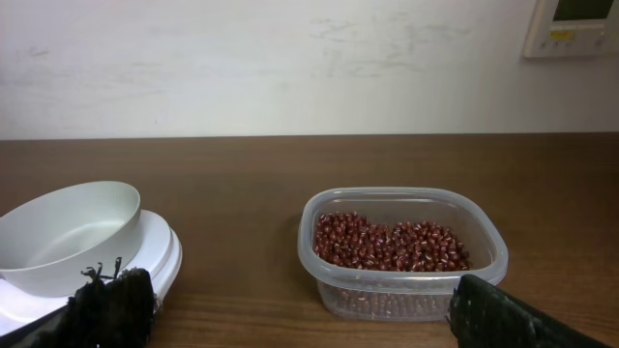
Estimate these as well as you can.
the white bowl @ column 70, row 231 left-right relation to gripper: left
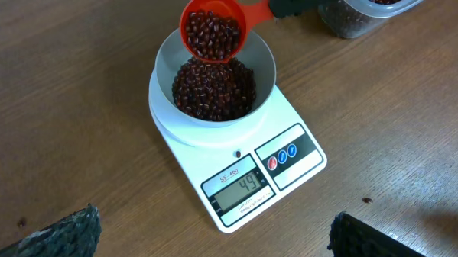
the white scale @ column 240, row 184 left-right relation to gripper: right
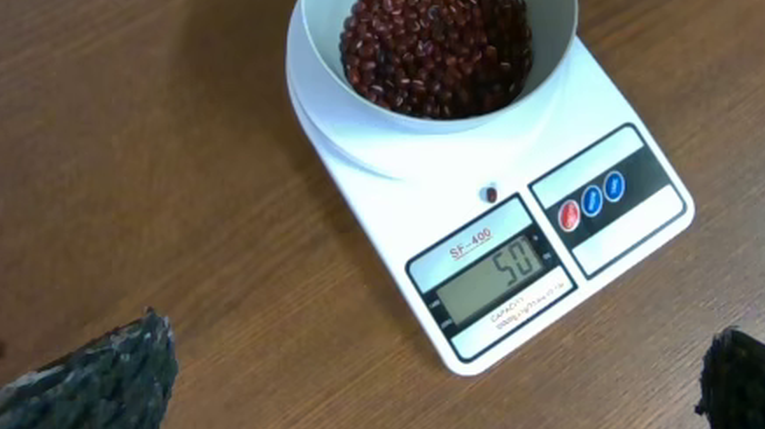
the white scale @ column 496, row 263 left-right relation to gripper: right
